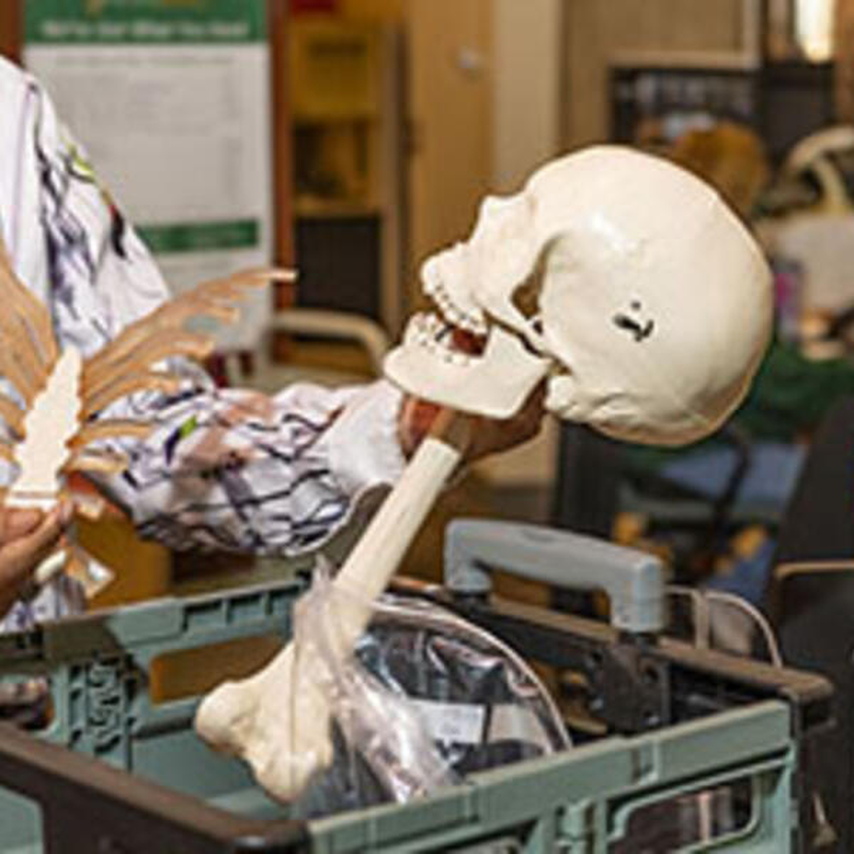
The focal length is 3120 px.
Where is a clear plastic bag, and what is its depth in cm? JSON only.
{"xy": [416, 702], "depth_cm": 176.5}
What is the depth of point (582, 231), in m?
1.75
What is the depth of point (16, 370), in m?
1.82
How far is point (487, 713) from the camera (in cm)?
177.6
